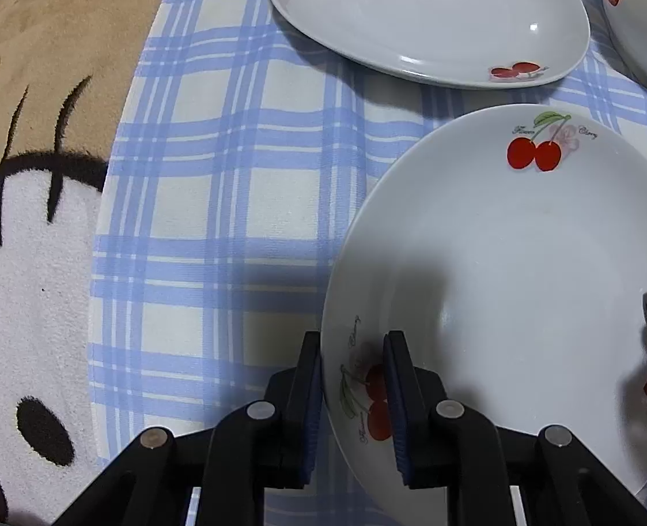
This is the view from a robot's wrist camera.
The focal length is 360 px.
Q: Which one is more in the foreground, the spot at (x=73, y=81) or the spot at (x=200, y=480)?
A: The spot at (x=200, y=480).
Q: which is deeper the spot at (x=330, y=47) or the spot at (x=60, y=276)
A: The spot at (x=60, y=276).
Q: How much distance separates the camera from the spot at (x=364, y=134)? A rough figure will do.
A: 14 cm.
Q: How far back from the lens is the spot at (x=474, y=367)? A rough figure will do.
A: 13 cm.
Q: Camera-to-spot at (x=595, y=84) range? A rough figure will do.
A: 14 cm.
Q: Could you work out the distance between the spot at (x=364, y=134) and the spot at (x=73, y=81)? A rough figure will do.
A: 20 cm.
